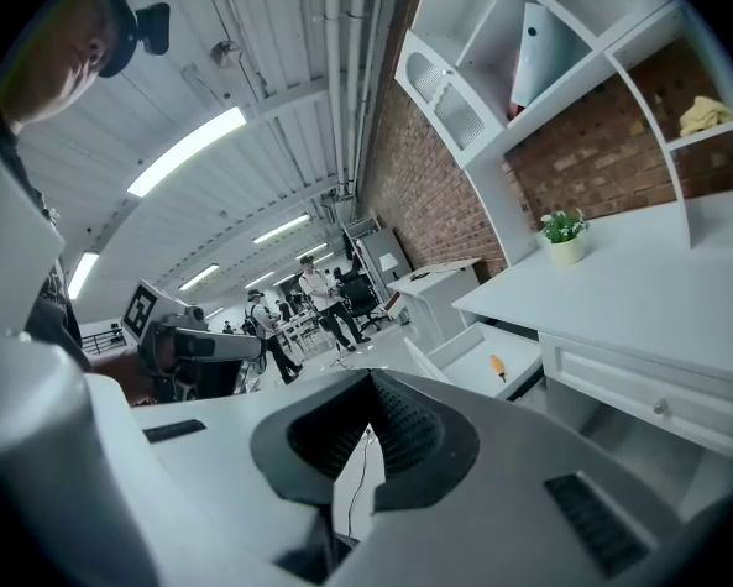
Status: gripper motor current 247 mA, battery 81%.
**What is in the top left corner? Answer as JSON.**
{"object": "person wearing a cap"}

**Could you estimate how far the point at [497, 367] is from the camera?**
Approximately 52 centimeters.

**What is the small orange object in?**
An open white drawer

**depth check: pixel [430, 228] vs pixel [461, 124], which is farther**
Pixel [430, 228].

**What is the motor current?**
The gripper motor current is 247 mA.

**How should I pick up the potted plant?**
Grip the pot, keep it upright

